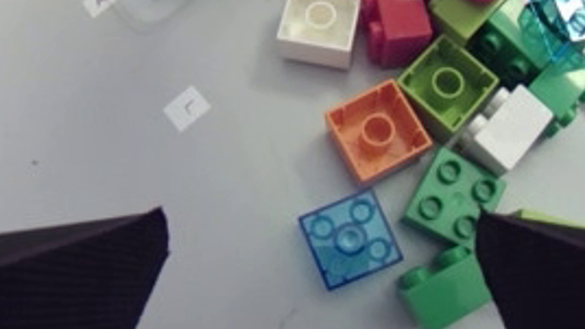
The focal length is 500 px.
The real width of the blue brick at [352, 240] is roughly 1.2 inches.
